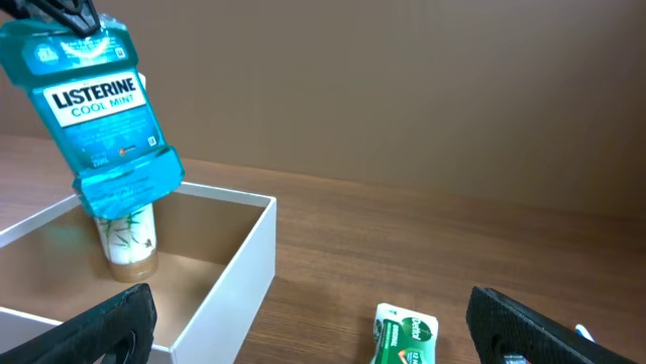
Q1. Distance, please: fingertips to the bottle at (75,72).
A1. About 21.4cm

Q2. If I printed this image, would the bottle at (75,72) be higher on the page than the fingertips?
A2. Yes

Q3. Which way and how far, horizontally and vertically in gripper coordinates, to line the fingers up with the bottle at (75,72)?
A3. 15.4cm left, then 4.9cm up

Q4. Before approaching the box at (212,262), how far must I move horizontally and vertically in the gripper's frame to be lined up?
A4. 12.8cm left, then 17.6cm down

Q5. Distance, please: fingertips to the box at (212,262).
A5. About 32.3cm

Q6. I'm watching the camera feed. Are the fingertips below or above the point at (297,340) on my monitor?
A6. Above

